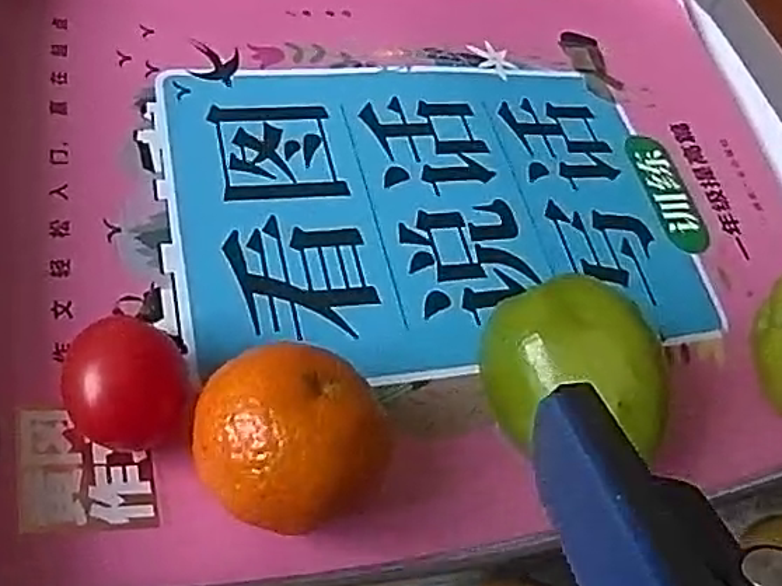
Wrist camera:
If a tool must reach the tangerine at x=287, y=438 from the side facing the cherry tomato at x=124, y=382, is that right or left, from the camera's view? left
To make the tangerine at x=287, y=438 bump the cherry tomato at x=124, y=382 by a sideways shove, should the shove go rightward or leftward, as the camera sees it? leftward
